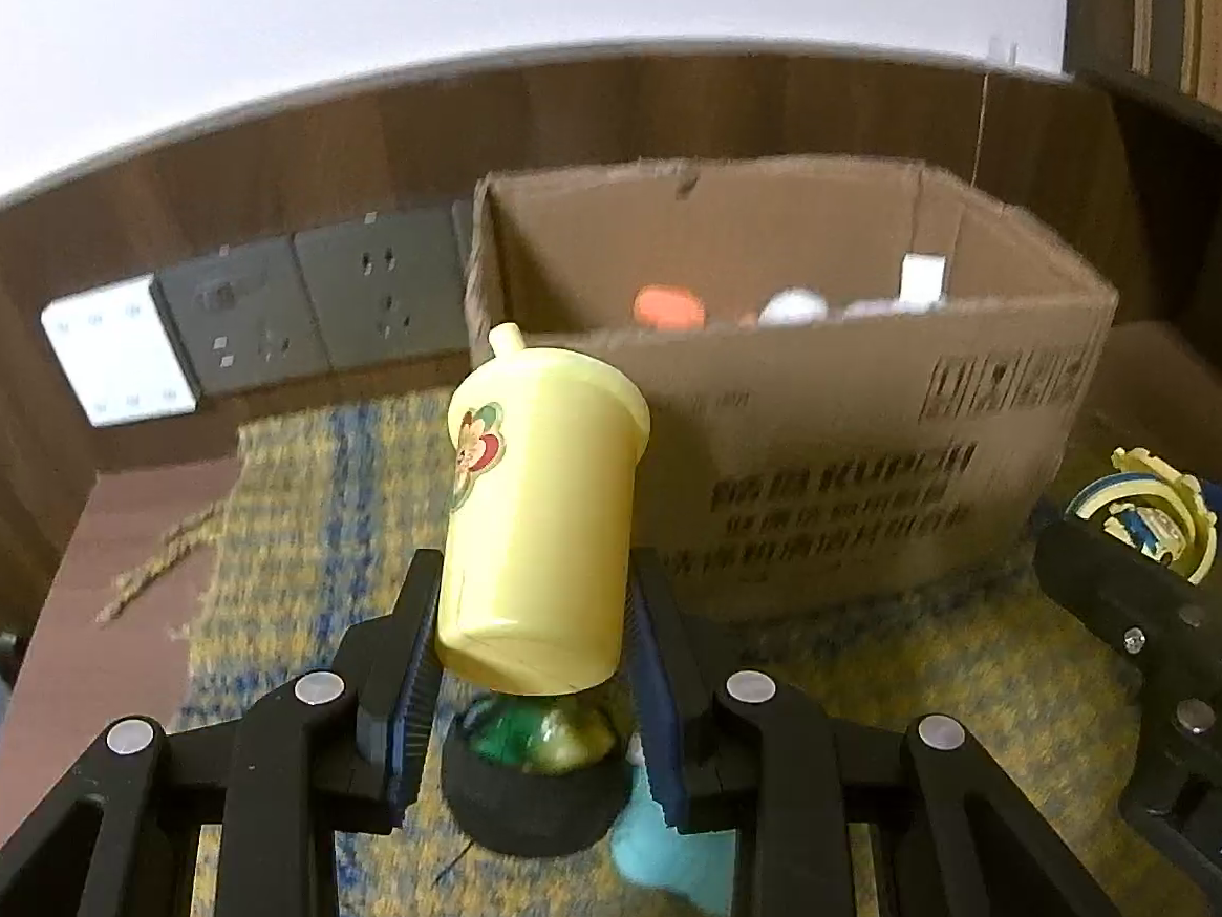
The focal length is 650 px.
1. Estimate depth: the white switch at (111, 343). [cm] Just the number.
32.2
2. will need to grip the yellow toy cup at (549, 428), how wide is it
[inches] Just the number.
1.2
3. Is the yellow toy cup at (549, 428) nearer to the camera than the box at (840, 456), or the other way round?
yellow toy cup
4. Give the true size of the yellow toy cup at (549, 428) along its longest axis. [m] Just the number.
0.061
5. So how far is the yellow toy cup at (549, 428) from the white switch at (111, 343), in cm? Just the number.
33.1
